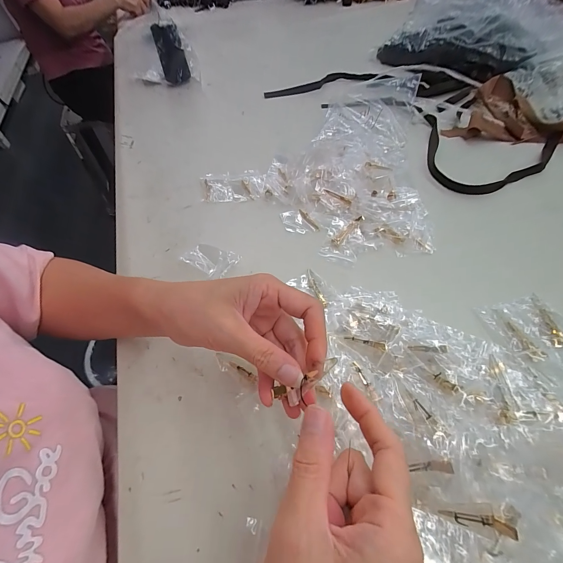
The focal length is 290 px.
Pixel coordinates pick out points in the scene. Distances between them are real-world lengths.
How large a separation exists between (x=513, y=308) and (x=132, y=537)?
407 mm

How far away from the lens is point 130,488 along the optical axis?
0.758 ft

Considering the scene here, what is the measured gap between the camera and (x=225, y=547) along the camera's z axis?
0.683 ft

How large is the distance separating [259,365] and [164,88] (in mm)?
787

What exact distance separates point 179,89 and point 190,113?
117mm

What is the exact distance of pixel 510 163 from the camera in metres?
0.45

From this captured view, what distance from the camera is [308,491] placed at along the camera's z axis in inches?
5.54

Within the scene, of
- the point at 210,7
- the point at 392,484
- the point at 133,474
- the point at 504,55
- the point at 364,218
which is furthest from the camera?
the point at 210,7

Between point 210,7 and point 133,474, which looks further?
point 210,7

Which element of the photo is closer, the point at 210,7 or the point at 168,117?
the point at 168,117

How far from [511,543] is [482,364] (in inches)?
4.98

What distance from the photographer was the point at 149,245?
0.39 meters

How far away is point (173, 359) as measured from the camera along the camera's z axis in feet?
0.97

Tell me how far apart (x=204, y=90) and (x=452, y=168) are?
606 mm

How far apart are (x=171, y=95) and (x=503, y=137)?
70.2cm

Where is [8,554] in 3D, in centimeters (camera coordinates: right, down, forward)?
(-14.6, 14.6, 15.4)

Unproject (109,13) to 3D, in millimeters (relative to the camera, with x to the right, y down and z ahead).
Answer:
(-627, -977, 1050)

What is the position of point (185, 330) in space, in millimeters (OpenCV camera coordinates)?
(-67, 34, 200)

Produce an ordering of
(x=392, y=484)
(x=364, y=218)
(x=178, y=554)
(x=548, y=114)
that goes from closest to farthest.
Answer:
(x=392, y=484), (x=178, y=554), (x=364, y=218), (x=548, y=114)

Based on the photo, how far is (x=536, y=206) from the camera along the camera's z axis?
41.1 centimetres

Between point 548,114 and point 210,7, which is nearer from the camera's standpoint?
point 548,114

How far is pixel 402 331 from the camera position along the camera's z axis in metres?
0.28

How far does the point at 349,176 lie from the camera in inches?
16.53
